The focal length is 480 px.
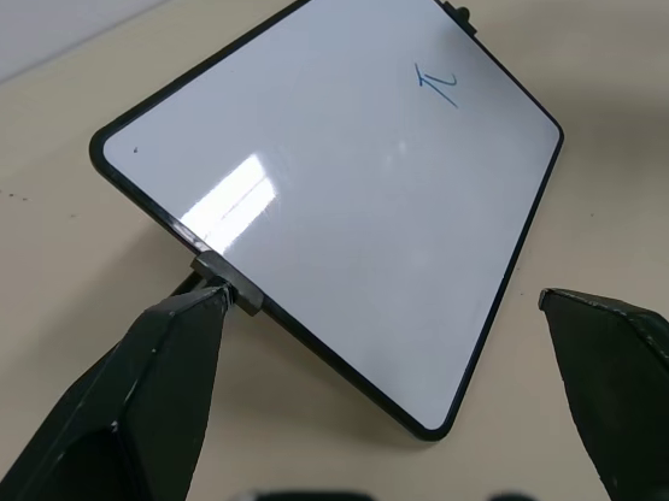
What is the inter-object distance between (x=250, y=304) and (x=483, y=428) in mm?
125

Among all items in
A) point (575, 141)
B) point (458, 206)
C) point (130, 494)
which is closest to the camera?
point (130, 494)

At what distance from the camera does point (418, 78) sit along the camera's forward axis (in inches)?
11.75

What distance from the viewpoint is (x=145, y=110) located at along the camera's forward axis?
0.664 ft

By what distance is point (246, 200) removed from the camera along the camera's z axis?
212 mm

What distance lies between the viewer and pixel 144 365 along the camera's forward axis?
0.066m

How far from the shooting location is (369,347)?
0.213m

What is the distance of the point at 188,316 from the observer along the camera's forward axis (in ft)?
0.263

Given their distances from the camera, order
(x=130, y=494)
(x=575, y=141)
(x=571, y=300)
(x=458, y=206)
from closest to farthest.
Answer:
1. (x=130, y=494)
2. (x=571, y=300)
3. (x=458, y=206)
4. (x=575, y=141)

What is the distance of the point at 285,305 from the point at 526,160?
212 millimetres

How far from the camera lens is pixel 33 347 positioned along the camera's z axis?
0.928 feet

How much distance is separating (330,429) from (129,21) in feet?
2.237

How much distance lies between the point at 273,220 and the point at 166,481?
154mm

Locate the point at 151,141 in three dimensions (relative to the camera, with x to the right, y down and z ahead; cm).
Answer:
(-7.7, -4.6, 20.0)

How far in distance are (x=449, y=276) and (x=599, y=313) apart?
17.0 centimetres

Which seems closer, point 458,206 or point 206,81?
point 206,81

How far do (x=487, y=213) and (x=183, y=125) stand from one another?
0.584ft

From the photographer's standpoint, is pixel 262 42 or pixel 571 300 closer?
pixel 571 300

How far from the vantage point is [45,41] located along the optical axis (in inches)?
23.32

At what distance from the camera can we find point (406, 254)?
0.243 meters

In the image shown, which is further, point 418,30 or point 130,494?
point 418,30

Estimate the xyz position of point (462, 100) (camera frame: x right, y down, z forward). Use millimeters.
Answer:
(86, -100, 311)

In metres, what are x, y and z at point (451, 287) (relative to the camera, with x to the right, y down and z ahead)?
(0.063, 0.020, 0.248)
